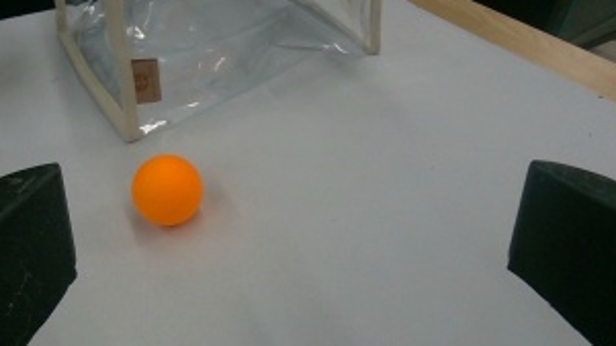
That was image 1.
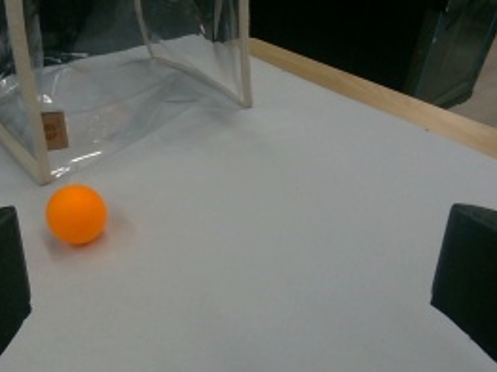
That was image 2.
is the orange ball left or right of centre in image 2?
left
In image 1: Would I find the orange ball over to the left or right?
left
